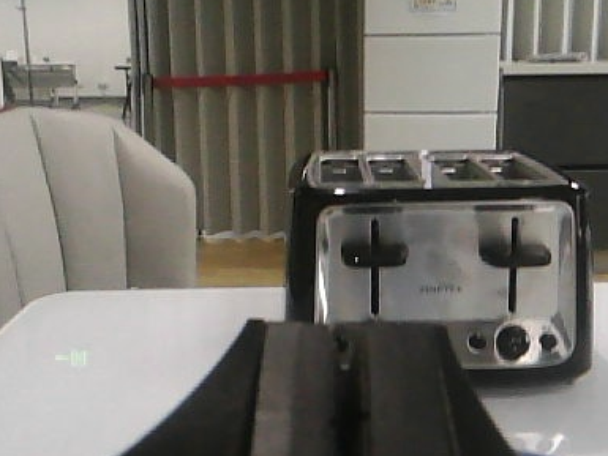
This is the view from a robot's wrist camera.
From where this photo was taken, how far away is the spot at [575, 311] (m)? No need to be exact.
roughly 0.64 metres
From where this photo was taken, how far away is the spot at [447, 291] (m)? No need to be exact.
roughly 0.64 metres
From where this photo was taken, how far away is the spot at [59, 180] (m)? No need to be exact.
roughly 1.64 metres
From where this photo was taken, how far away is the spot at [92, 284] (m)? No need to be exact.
roughly 1.70 metres
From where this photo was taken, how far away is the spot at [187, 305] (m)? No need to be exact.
roughly 0.90 metres
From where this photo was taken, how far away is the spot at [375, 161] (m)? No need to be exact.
roughly 0.79 metres
